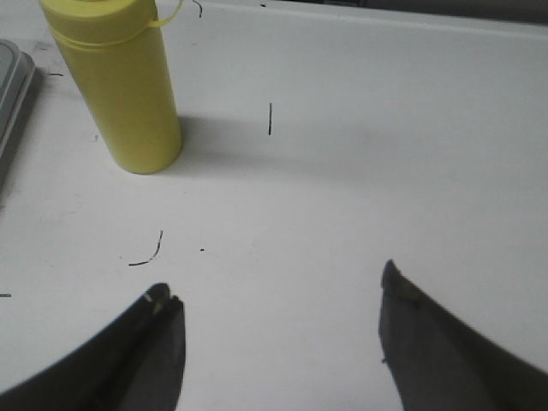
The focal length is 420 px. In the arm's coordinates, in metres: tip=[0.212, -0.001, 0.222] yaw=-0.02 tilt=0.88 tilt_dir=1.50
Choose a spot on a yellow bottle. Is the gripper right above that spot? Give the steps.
Yellow bottle: pixel (109, 40)
Spot straight below the gripper: (265, 388)
Gap right in the picture ≈ -0.090 m
Gap up in the picture ≈ 0.163 m
Picture right, in the arm's axes = (cos(yaw), sin(yaw)) = (cos(-0.02), sin(-0.02)) = (1.000, -0.020)
Picture up, in the arm's axes = (-sin(yaw), cos(yaw)) = (0.020, 1.000)
Move = gap right × picture right + gap up × picture up = -0.090 × (1.000, -0.020) + 0.163 × (0.020, 1.000) = (-0.087, 0.165) m
Goal = tip + move = (0.212, -0.001) + (-0.087, 0.165) = (0.125, 0.164) m
Length of the move = √((-0.087)² + 0.165²) = 0.187 m
Lined up (within 0.02 m)? 0.187 ≥ 0.02, so no
